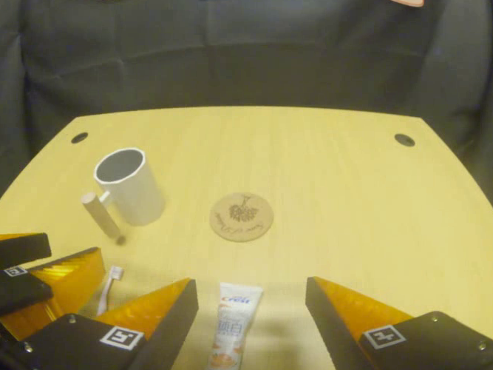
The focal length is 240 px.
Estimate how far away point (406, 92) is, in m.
0.575
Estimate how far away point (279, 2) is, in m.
0.446
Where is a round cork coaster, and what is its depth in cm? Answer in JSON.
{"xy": [241, 214], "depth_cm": 31.8}
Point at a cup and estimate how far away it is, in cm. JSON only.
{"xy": [112, 174], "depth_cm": 28.3}
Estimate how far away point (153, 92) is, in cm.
65.5
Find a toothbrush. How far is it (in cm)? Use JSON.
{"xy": [116, 271], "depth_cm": 23.4}
